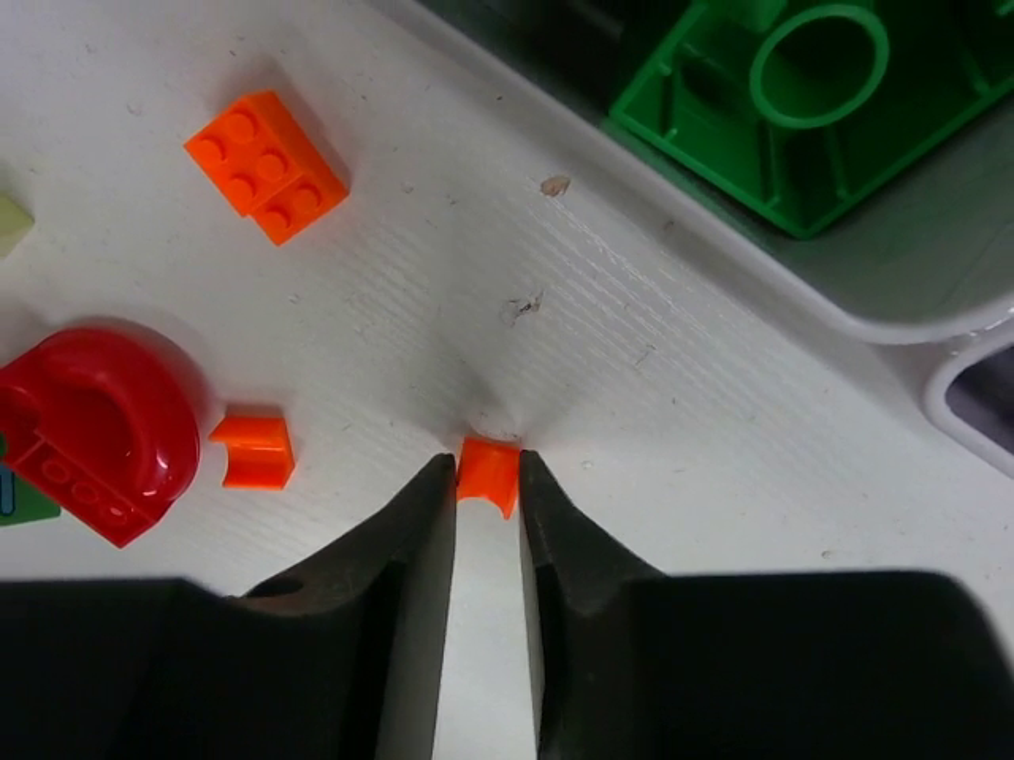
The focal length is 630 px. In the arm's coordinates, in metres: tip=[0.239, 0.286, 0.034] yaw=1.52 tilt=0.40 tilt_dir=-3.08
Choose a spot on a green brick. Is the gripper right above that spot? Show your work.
Green brick: pixel (761, 111)
Going straight down, the gripper lands at: (490, 452)
Offset right in the image ≈ 0.037 m
Offset up in the image ≈ 0.080 m
Image right, in the arm's axes = (cos(yaw), sin(yaw)) = (cos(1.52), sin(1.52)) = (0.051, 0.999)
Image up, in the arm's axes = (-sin(yaw), cos(yaw)) = (-0.999, 0.051)
Move = offset right × image right + offset up × image up = 0.037 × (0.051, 0.999) + 0.080 × (-0.999, 0.051) = (-0.078, 0.041) m
Goal = tip + move = (0.239, 0.286) + (-0.078, 0.041) = (0.161, 0.327) m
Distance to move = √((-0.078)² + 0.041²) = 0.088 m
Lined up (within 0.02 m)? 0.088 ≥ 0.02, so no
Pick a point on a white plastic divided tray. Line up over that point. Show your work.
White plastic divided tray: pixel (886, 309)
Going straight down, the gripper lands at: (490, 452)
Offset right in the image ≈ 0.047 m
Offset up in the image ≈ 0.063 m
Image right, in the arm's axes = (cos(yaw), sin(yaw)) = (cos(1.52), sin(1.52)) = (0.051, 0.999)
Image up, in the arm's axes = (-sin(yaw), cos(yaw)) = (-0.999, 0.051)
Move = offset right × image right + offset up × image up = 0.047 × (0.051, 0.999) + 0.063 × (-0.999, 0.051) = (-0.061, 0.050) m
Goal = tip + move = (0.239, 0.286) + (-0.061, 0.050) = (0.178, 0.336) m
Distance to move = √((-0.061)² + 0.050²) = 0.079 m
Lined up before moving (within 0.02 m)? 0.079 ≥ 0.02, so no
